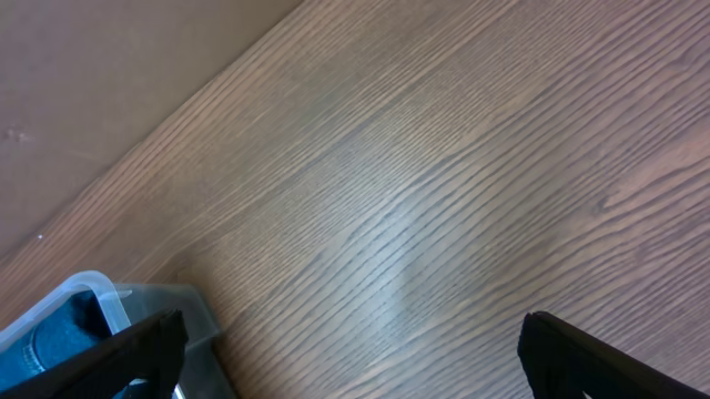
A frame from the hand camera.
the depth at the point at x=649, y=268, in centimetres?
Approximately 31.5 cm
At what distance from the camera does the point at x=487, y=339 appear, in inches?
Approximately 13.3 in
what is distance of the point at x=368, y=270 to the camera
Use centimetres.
Approximately 37.1 cm
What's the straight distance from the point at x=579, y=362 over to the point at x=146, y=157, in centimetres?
Approximately 49.7 cm
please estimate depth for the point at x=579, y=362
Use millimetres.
Approximately 71 mm
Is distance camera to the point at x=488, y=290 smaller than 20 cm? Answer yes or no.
No
